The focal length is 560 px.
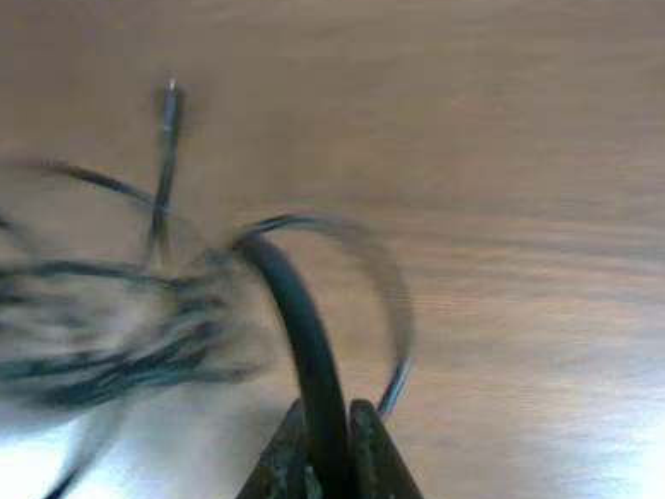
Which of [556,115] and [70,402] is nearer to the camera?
[556,115]

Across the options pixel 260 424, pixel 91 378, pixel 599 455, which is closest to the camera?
pixel 599 455

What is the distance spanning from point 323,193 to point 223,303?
10.1cm

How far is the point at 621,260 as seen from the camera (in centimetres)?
33.1

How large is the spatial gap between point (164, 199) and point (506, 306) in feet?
0.79

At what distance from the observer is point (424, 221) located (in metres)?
0.35

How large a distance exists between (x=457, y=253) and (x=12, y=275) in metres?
0.32

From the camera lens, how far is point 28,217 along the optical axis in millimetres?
412

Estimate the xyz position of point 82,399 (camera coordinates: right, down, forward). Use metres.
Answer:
(-0.179, 0.107, 0.403)

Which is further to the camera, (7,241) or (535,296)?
(7,241)

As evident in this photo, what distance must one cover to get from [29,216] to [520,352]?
1.175ft

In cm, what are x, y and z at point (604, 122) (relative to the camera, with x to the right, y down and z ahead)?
(16.5, -7.7, 33.2)

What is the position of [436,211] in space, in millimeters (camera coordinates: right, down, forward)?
(66, -25, 352)

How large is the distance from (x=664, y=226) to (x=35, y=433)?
0.45 m

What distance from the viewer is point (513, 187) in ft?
1.12

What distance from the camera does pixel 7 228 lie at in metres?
0.41

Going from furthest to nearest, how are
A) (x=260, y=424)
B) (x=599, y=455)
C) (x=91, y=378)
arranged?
(x=91, y=378)
(x=260, y=424)
(x=599, y=455)

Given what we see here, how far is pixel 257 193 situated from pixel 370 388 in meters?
0.15

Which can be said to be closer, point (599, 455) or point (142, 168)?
point (599, 455)

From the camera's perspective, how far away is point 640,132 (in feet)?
1.07

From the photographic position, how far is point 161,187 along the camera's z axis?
0.39 meters

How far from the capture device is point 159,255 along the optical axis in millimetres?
391

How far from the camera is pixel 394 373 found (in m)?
0.36
